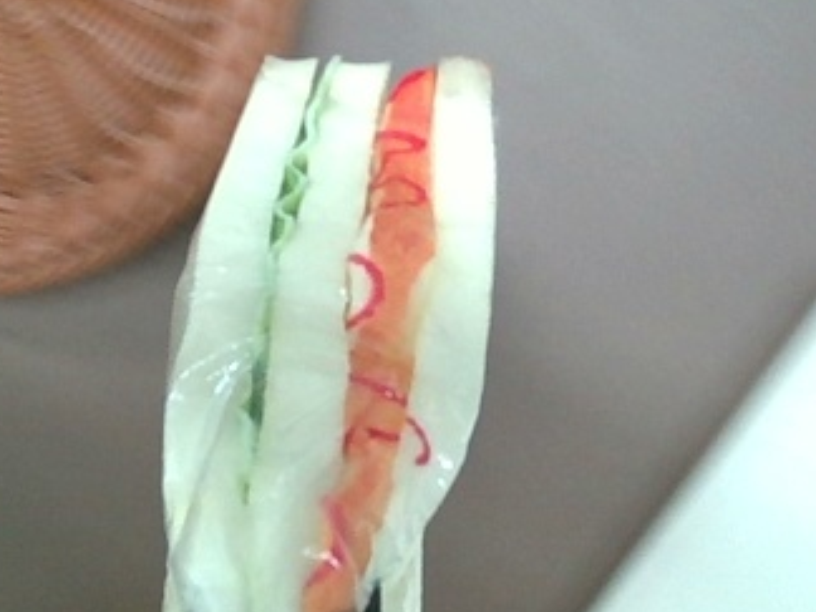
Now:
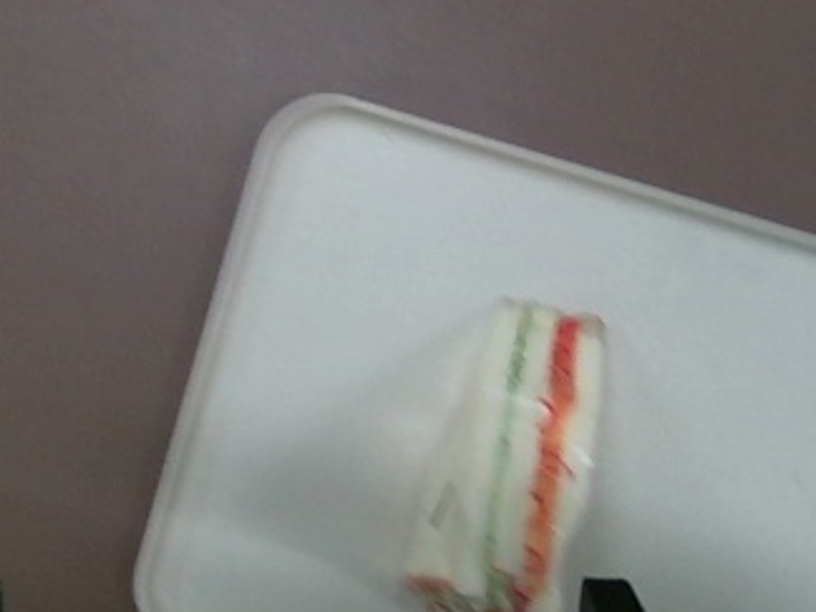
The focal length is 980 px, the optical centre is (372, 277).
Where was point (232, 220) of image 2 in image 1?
[766, 352]
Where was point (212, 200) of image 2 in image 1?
[753, 328]
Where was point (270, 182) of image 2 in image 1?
out of view
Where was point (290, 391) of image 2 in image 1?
[764, 520]
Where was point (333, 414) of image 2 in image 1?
[796, 550]
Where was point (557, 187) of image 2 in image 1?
out of view
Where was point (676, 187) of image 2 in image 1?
out of view
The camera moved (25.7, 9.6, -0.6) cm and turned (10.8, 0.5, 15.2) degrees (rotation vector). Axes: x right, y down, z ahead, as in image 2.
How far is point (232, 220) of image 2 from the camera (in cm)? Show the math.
Same point in image 1: (766, 352)
Lens distortion: small
Corrected for the turn = (766, 352) rotated by (-10.8, -0.5, -15.2) degrees = (795, 431)
Disparity in x = 795 - 232 = 563 px
Pixels from centre = 795 - 372 = 423 px
Depth = (focal length · move right - pixels from centre · move ahead) / disparity = (980 · 25.7 - 423 · (-0.6)) / 563 = (25186 - (-253.8)) / 563 = 25439.8 / 563 = 45.2 cm
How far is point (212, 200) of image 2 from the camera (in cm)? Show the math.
Same point in image 1: (753, 328)
Lens distortion: small
Corrected for the turn = (753, 328) rotated by (-10.8, -0.5, -15.2) degrees = (775, 411)
Disparity in x = 775 - 212 = 563 px
Pixels from centre = 775 - 372 = 403 px
Depth = (focal length · move right - pixels from centre · move ahead) / disparity = (980 · 25.7 - 403 · (-0.6)) / 563 = (25186 - (-241.8)) / 563 = 25427.8 / 563 = 45.2 cm
